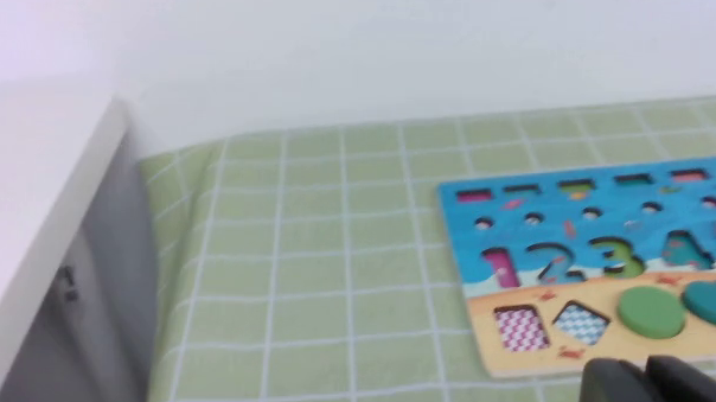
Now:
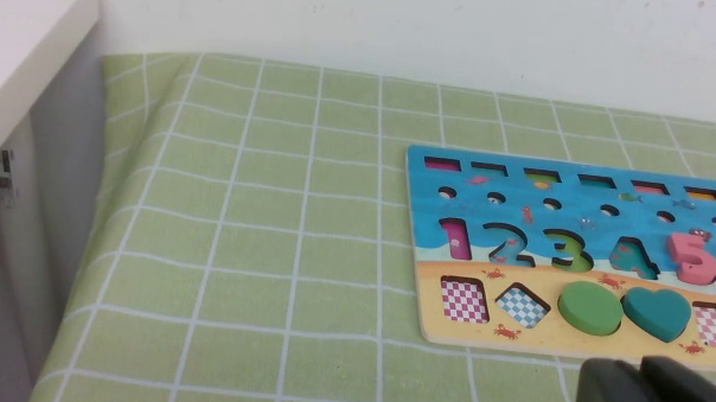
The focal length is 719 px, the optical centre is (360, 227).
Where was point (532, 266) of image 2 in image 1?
[584, 280]
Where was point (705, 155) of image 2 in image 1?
out of view
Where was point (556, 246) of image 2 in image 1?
[604, 254]
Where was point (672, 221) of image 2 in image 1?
out of view
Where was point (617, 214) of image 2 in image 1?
[660, 209]
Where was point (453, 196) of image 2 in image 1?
[491, 225]
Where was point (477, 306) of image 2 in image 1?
[536, 332]
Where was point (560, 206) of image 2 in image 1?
[600, 214]
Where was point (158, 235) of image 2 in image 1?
[215, 323]
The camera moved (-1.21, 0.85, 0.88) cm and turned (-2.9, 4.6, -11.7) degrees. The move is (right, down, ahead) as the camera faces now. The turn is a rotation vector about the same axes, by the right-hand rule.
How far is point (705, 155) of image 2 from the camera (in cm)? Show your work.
Match in image 1: out of view, so can't triangulate
Estimated depth ~ 58.0 cm
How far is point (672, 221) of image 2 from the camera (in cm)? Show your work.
Match in image 1: out of view, so can't triangulate
Estimated depth ~ 49.3 cm
